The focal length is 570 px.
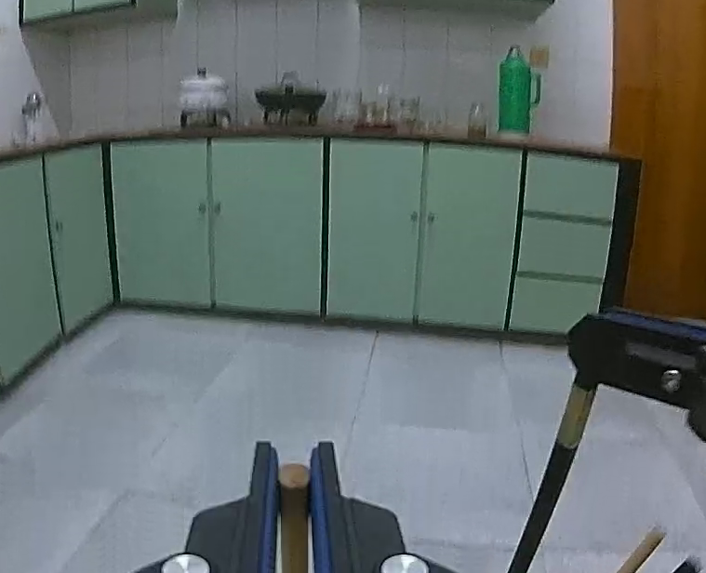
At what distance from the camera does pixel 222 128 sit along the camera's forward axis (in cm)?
213.8

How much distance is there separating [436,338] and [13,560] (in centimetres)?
169.4

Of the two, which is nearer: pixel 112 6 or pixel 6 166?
pixel 6 166

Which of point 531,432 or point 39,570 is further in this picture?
point 531,432

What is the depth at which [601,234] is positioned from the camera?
6.613 feet

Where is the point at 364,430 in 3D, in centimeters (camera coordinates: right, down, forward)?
(3.5, 40.1, 157.1)

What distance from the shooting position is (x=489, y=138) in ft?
6.548

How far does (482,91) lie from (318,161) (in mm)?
897

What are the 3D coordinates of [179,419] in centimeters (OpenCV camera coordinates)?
(-49.8, 38.1, 156.4)

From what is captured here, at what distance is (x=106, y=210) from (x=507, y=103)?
5.483 ft

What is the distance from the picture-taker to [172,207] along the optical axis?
2241mm

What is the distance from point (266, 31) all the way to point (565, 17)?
4.534 ft

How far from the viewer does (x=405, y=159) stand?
2.048 m

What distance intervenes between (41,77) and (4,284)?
1374 mm

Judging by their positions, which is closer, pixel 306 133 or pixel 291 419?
pixel 291 419

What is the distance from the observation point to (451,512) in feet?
4.066

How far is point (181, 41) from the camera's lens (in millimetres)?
2535

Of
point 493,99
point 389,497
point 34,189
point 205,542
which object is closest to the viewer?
point 205,542

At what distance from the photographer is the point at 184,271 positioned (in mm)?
2323

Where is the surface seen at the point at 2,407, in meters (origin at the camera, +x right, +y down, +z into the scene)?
(-1.097, 0.373, 1.524)

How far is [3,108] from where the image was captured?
2.146 m

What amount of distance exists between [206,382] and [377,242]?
829 mm

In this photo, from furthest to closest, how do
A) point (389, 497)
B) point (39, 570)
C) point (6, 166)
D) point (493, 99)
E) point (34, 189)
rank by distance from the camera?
point (493, 99), point (34, 189), point (6, 166), point (389, 497), point (39, 570)
